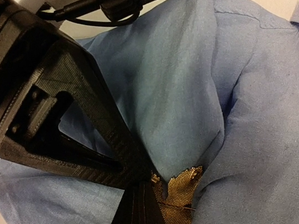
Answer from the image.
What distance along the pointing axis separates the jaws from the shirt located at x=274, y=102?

2.1 centimeters.

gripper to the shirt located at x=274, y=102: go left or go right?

Right.

